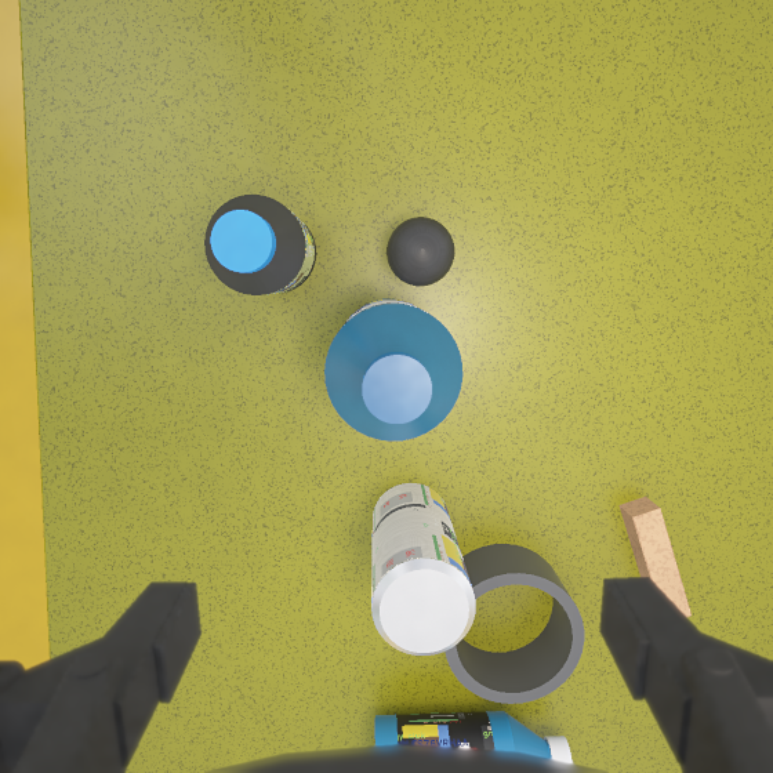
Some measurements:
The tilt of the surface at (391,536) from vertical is 0 degrees.
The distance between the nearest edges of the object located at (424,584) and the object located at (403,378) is 0.06 m.
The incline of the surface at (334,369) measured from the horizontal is 56 degrees.
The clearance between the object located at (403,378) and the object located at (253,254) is 0.04 m.
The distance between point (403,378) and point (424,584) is 0.11 m.
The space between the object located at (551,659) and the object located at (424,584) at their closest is 0.02 m.
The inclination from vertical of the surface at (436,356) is 34 degrees.
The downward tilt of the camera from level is 81 degrees.
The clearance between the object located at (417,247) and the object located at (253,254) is 0.05 m.
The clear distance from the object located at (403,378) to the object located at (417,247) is 0.01 m.
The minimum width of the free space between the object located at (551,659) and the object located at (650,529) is 0.06 m.
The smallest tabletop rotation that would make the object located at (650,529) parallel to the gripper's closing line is 72 degrees.
